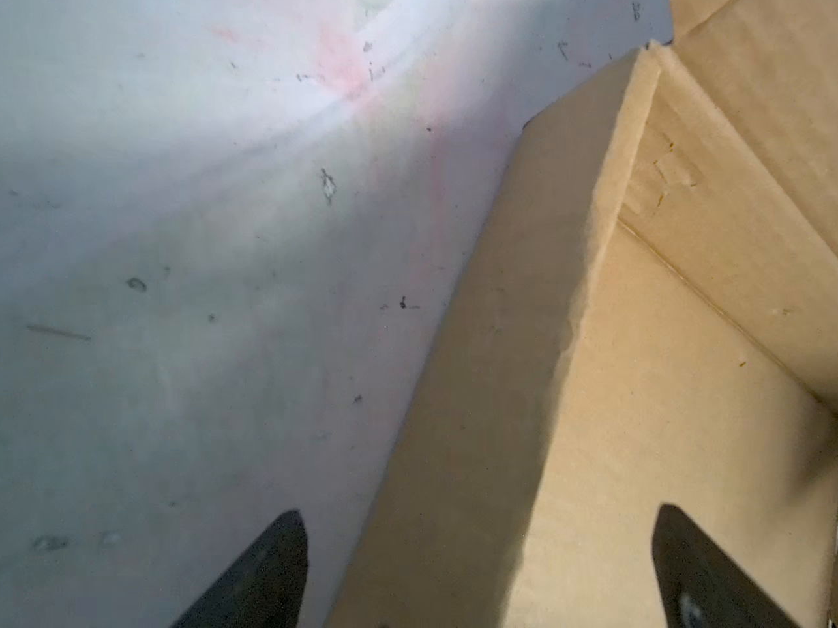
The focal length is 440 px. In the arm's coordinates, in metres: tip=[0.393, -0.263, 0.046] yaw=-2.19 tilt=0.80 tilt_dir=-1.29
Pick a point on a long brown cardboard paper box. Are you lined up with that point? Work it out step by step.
Long brown cardboard paper box: at (803, 225)
Spot straight below the gripper: (471, 527)
Gap right in the image ~ 0.120 m
Gap up in the image ~ 0.072 m
Image right, in the arm's axes = (cos(yaw), sin(yaw)) = (cos(-2.19), sin(-2.19)) = (-0.580, -0.814)
Image up, in the arm's axes = (-sin(yaw), cos(yaw)) = (0.814, -0.580)
Move = gap right * image right + gap up * image up = 0.120 * (-0.580, -0.814) + 0.072 * (0.814, -0.580) = (-0.011, -0.139) m
New position = tip + move = (0.393, -0.263) + (-0.011, -0.139) = (0.382, -0.402) m
Distance to move = sqrt((-0.011)**2 + (-0.139)**2) = 0.139 m
Lined up (within 0.02 m)? 0.139 >= 0.02, so no
